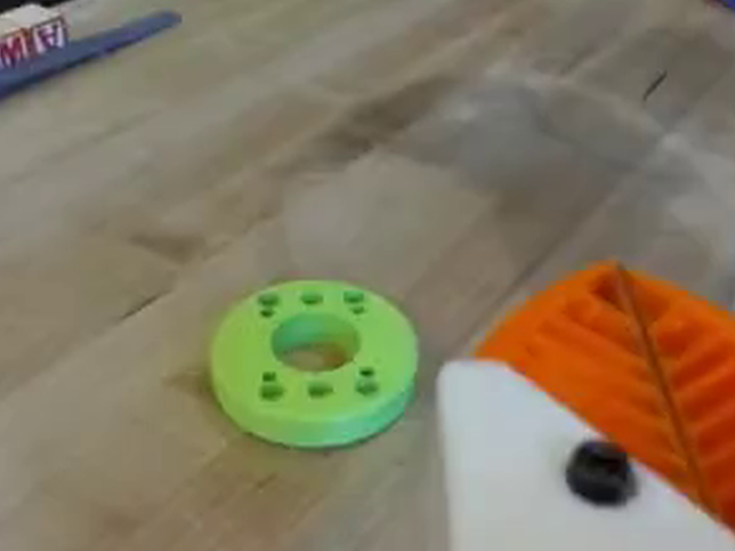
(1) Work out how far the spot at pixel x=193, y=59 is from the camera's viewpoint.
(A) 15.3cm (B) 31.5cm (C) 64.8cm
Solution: (C)
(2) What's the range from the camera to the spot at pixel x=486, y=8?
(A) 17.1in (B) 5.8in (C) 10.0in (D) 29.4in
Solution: (D)
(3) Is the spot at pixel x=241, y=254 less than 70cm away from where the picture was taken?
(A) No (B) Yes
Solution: (B)
